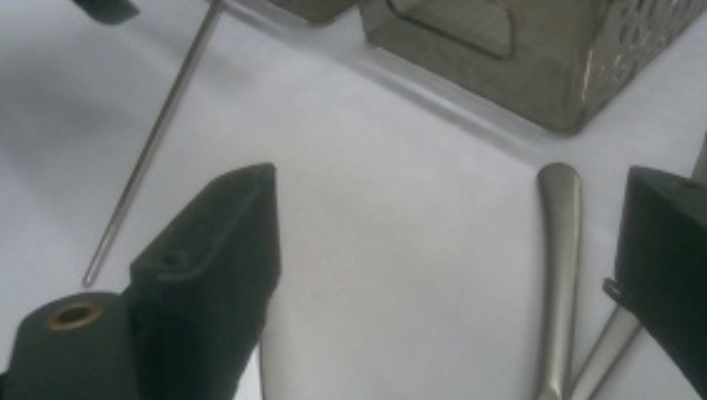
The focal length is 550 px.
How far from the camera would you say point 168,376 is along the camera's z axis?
0.240ft

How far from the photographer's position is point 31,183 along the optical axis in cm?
30.0

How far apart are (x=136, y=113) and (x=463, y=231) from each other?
0.683ft

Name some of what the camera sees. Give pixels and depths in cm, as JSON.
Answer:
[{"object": "rod", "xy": [151, 146], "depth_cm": 30.4}, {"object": "handles", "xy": [558, 263], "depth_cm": 20.8}]

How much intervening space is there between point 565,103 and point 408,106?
84 mm

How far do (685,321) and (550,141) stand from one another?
0.604 ft

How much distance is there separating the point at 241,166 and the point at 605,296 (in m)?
0.181

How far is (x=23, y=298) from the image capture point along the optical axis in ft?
0.819

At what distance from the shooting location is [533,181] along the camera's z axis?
24.0 cm

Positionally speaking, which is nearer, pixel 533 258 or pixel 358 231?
pixel 533 258

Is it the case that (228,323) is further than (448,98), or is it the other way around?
(448,98)

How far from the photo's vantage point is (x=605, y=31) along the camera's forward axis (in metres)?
0.217

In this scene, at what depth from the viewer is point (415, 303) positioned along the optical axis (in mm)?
211

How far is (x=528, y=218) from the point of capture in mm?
227

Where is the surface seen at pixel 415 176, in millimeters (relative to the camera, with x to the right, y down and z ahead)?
(30, -11, 254)

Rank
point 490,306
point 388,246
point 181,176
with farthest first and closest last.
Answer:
1. point 181,176
2. point 388,246
3. point 490,306

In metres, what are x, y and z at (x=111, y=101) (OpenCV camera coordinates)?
(-0.146, -0.061, 0.339)

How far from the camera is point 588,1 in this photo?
0.196m
